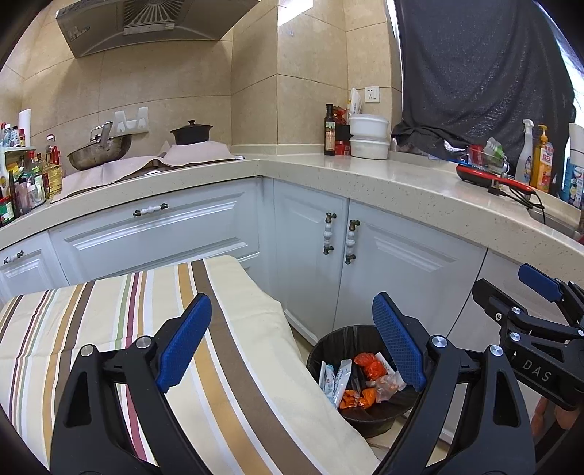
Operator: Between the spot at pixel (338, 103) and the spot at pixel (312, 206), what's the distance?
a. 705 mm
b. 416 mm
c. 145 mm
d. 246 mm
Robot: a.
Operator: So how far is the spot at pixel (133, 156) from the spot at pixel (305, 253)?
a. 3404 mm
b. 1848 mm
c. 1003 mm
Robot: c.
Operator: Which is nearer to the camera, would you say: the spot at pixel (338, 103) or the spot at pixel (164, 226)?
a. the spot at pixel (164, 226)
b. the spot at pixel (338, 103)
Robot: a.
Operator: ok so the spot at pixel (312, 206) and the spot at pixel (343, 73), which one is further away from the camera in this shot
a. the spot at pixel (312, 206)
b. the spot at pixel (343, 73)
Robot: b.
Operator: Quick one: the spot at pixel (305, 253) or the spot at pixel (133, 156), which is farther out from the camera?
a. the spot at pixel (133, 156)
b. the spot at pixel (305, 253)
Robot: a.
